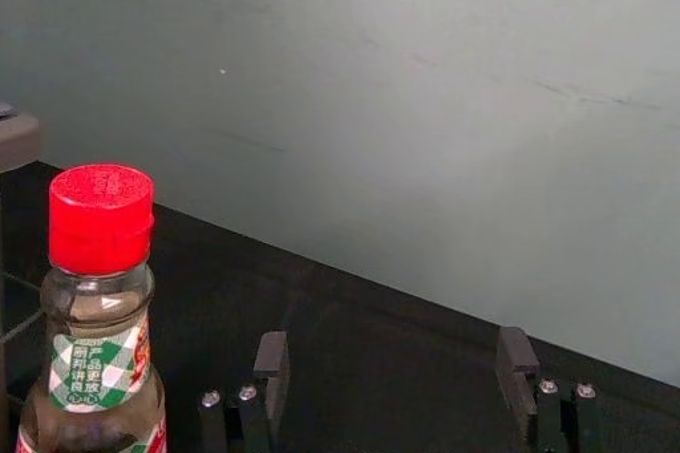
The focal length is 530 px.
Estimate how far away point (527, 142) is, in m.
0.65
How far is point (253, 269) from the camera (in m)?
0.40
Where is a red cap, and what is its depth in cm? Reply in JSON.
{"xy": [101, 202], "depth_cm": 15.3}
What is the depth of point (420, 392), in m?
0.33
